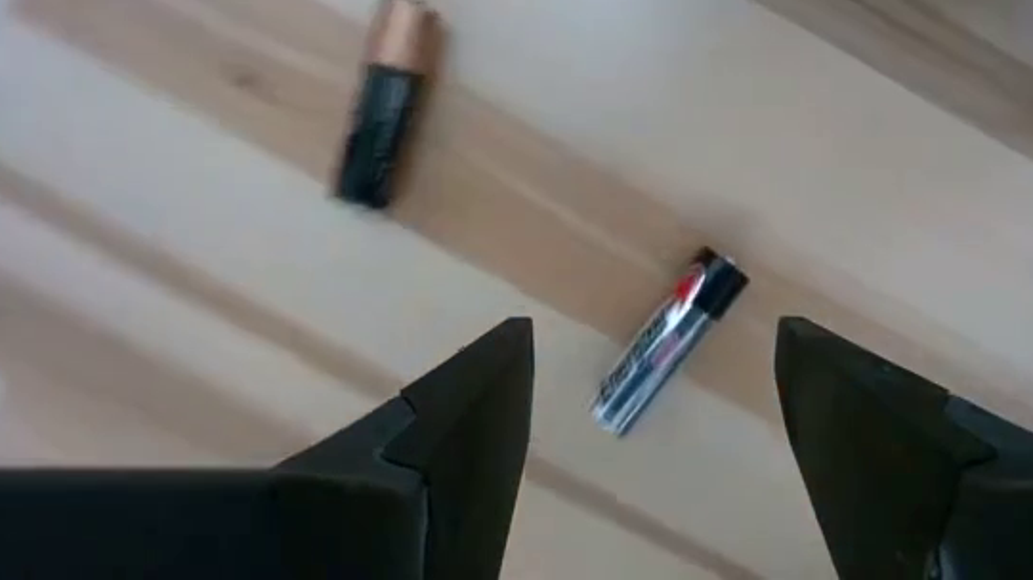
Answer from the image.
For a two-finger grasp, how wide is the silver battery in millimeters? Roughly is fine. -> 11 mm.
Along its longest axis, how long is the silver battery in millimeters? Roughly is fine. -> 50 mm.
